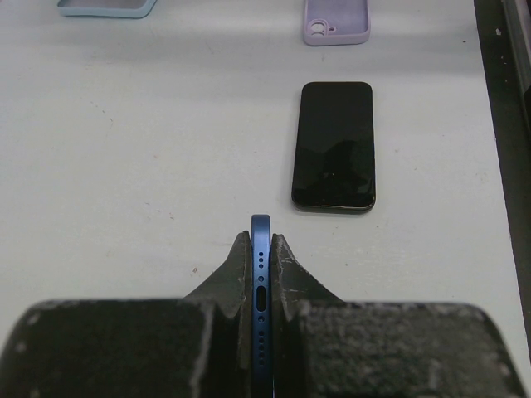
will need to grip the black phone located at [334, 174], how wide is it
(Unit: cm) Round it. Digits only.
7
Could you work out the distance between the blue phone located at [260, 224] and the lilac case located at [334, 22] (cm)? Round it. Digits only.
34
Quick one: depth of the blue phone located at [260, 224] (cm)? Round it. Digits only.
13
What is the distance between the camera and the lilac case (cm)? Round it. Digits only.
38
